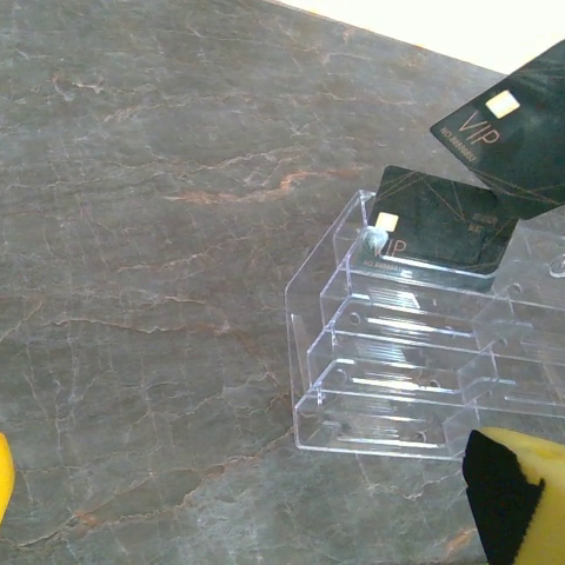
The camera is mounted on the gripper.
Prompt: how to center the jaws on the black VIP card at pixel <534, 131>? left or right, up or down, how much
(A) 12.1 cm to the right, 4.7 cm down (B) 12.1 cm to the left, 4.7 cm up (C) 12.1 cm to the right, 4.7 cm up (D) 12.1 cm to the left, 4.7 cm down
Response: (C) 12.1 cm to the right, 4.7 cm up

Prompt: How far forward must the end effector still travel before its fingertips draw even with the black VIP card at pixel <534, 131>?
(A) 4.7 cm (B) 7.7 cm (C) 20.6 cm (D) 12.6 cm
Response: (D) 12.6 cm

